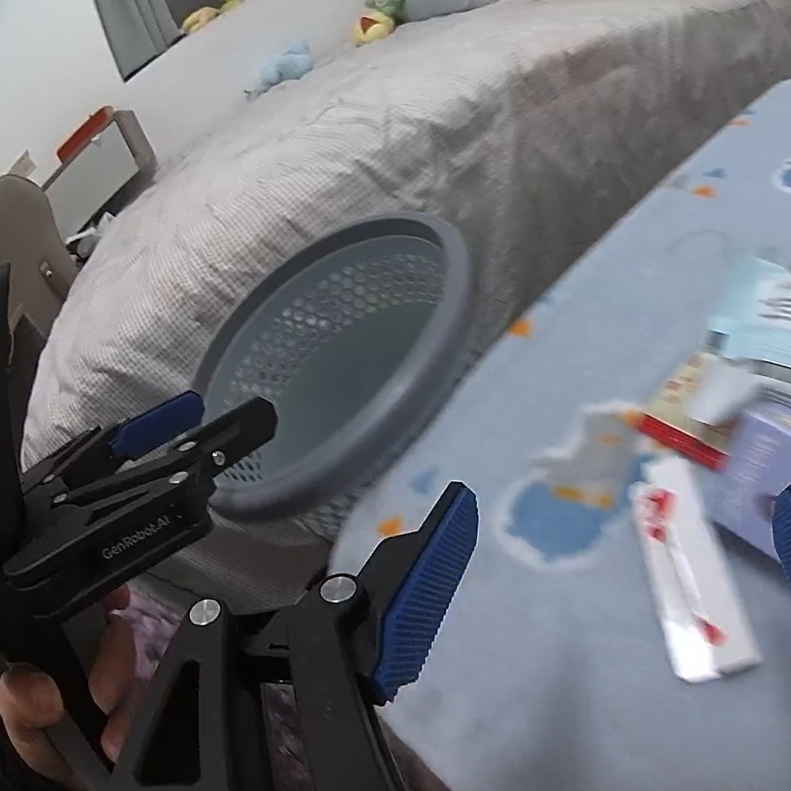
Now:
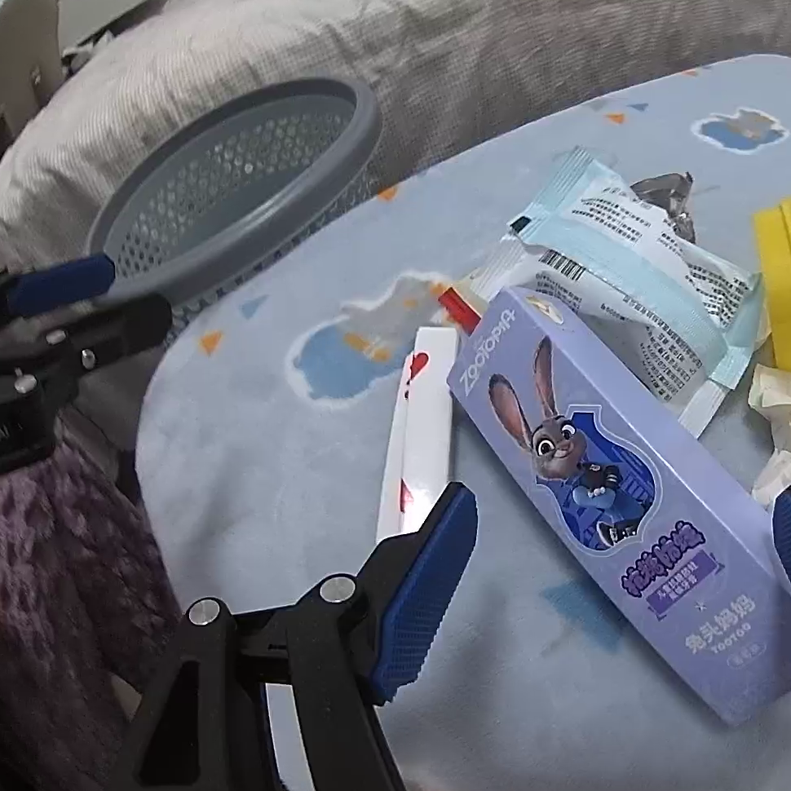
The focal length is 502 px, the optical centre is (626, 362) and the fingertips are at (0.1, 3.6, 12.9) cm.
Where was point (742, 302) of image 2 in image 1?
out of view
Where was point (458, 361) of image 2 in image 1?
[709, 490]
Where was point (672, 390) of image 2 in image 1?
out of view
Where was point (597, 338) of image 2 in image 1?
out of view
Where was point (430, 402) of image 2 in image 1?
[693, 535]
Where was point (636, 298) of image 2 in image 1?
out of view
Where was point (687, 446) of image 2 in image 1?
out of view
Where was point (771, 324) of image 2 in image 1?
out of view
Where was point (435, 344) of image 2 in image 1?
[671, 478]
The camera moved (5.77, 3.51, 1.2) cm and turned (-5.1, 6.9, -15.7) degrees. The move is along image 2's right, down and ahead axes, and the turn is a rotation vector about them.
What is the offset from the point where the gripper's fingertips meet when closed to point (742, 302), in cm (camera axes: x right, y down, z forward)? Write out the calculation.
Same point in image 1: out of view, so can't triangulate
Depth ≈ 18.9 cm
Right of the camera = (x - centre x) × depth / focal length = (742 - 626) × 18.9 / 502 = 4.4 cm
Down from the camera = (y - centre y) × depth / focal length = (302 - 362) × 18.9 / 502 = -2.3 cm
Offset = (right, down, depth) - fingertips = (4.4, -2.3, 18.9) - (0.1, 3.6, 12.9) = (4.3, -5.9, 6.0) cm
Between the fingers? no
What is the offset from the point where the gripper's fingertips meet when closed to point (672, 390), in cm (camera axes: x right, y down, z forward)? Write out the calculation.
Same point in image 1: out of view, so can't triangulate
Depth ≈ 18.4 cm
Right of the camera = (x - centre x) × depth / focal length = (672 - 626) × 18.4 / 502 = 1.7 cm
Down from the camera = (y - centre y) × depth / focal length = (390 - 362) × 18.4 / 502 = 1.0 cm
Offset = (right, down, depth) - fingertips = (1.7, 1.0, 18.4) - (0.1, 3.6, 12.9) = (1.6, -2.6, 5.5) cm
Between the fingers? no
